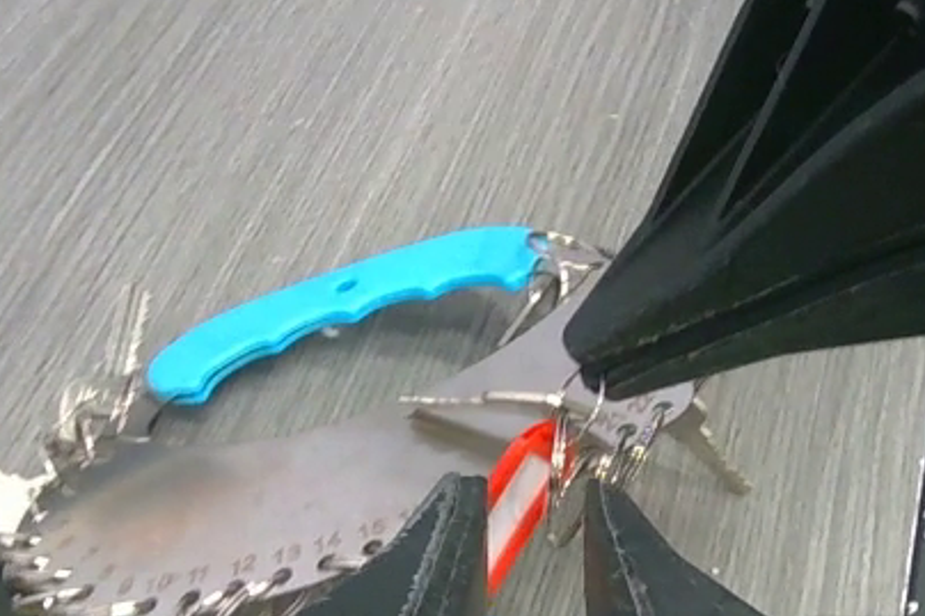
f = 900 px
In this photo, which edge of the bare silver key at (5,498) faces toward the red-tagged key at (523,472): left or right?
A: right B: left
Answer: A
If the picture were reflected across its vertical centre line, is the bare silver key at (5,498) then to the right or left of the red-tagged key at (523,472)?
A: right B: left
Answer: A
